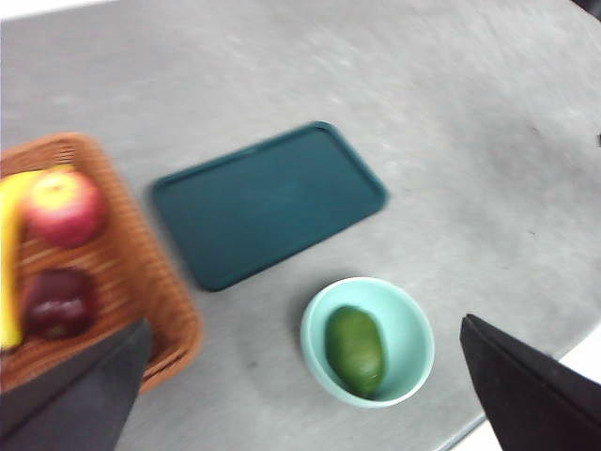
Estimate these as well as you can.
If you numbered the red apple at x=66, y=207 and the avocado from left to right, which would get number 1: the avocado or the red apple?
The red apple.

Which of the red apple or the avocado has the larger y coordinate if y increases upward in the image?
The red apple.

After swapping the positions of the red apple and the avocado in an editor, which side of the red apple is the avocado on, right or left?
Left.

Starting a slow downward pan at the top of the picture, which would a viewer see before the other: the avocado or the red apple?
The red apple.

